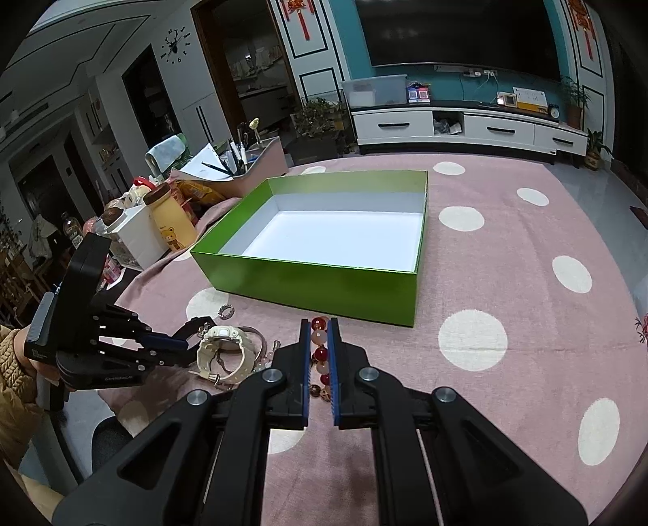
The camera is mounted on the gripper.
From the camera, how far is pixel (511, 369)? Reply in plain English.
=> The distance from the camera to pixel (511, 369) is 15.9 cm.
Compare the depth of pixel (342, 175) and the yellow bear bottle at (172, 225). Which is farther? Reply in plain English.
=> When pixel (342, 175) and the yellow bear bottle at (172, 225) are compared by camera distance, the farther is the yellow bear bottle at (172, 225).
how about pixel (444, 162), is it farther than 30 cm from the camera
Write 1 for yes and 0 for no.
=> 1
